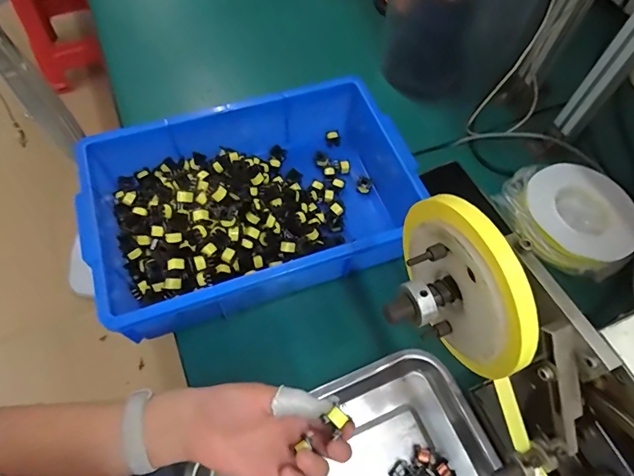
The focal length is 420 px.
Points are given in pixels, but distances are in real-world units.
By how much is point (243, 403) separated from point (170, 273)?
0.16m

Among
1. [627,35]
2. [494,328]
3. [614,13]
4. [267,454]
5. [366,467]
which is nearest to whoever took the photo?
[494,328]

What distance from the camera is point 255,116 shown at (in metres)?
0.54

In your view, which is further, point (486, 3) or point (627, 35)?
point (486, 3)

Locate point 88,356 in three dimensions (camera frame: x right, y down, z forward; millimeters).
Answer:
(-684, 353, 1253)

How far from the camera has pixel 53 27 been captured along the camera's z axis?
1.72 m

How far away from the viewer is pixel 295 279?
1.506ft

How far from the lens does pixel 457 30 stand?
617 mm

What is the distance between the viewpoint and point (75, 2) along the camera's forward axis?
64.87 inches

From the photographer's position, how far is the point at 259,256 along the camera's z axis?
493mm

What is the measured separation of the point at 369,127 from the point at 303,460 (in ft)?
1.46

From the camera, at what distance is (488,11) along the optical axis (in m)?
0.58

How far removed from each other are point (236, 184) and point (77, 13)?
1.68 meters

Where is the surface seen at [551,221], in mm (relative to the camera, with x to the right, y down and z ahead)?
(298, -22, 532)

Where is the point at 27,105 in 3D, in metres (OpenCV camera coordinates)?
(-0.557, -0.254, 0.803)

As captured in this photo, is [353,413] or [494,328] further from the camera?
[353,413]

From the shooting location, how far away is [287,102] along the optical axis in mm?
542

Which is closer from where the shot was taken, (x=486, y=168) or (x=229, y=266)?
(x=229, y=266)

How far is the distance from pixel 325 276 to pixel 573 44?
0.50 metres

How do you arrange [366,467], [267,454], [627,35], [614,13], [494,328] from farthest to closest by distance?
1. [614,13]
2. [627,35]
3. [366,467]
4. [267,454]
5. [494,328]

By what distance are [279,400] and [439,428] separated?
20.6 cm

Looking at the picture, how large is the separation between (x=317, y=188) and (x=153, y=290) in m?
0.24

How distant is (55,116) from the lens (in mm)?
840
